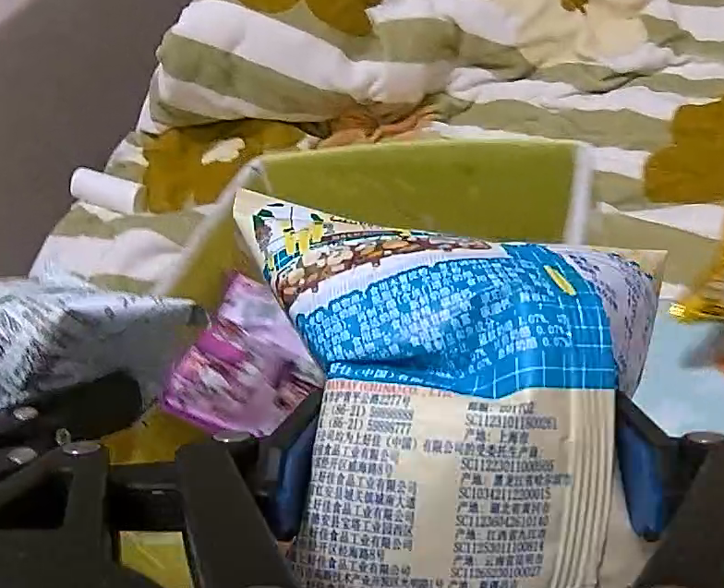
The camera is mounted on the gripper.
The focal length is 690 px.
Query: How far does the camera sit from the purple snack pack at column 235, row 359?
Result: 41.7 centimeters
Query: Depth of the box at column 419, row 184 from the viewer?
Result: 46.5 centimeters
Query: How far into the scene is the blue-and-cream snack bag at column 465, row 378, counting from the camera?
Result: 11.5 centimeters
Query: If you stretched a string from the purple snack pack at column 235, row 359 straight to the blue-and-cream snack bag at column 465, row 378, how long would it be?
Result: 31.7 centimeters
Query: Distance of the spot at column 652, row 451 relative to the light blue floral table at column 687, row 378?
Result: 32.9 centimeters
